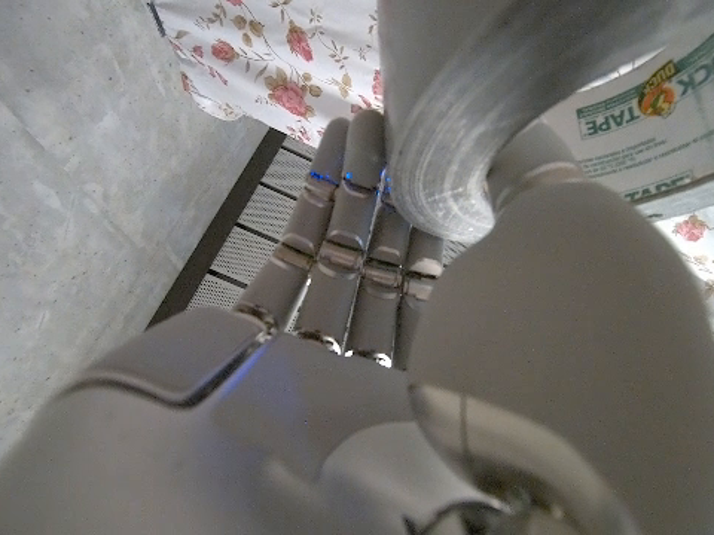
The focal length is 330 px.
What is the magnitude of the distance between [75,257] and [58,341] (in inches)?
7.59

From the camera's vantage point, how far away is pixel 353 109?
21.05 inches

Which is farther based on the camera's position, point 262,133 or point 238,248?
point 262,133

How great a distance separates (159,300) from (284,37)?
3.159 feet

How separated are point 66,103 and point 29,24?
117 mm

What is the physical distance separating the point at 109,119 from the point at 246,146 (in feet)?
2.125

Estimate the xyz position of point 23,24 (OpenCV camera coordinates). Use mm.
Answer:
(-488, -330, 546)

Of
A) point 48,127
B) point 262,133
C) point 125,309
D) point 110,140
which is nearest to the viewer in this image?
point 48,127

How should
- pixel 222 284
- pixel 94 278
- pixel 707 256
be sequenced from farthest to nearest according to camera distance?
1. pixel 222 284
2. pixel 94 278
3. pixel 707 256

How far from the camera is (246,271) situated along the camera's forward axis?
1265 millimetres

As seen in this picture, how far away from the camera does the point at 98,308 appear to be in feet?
2.989

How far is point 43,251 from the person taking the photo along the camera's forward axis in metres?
0.709

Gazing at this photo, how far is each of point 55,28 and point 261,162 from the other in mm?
859

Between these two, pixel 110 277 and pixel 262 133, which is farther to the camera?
pixel 262 133

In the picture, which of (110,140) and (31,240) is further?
(110,140)

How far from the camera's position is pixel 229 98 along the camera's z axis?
25.93 inches

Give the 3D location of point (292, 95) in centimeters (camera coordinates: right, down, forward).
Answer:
(-10.4, -26.4, 57.1)

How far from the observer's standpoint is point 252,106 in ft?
2.107

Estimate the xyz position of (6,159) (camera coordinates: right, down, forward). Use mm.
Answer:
(-557, -159, 589)

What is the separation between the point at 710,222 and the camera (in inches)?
15.90

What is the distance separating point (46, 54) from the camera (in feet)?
1.938

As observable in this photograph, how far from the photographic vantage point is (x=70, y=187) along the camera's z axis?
71.4 centimetres

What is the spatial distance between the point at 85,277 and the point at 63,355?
0.619 ft
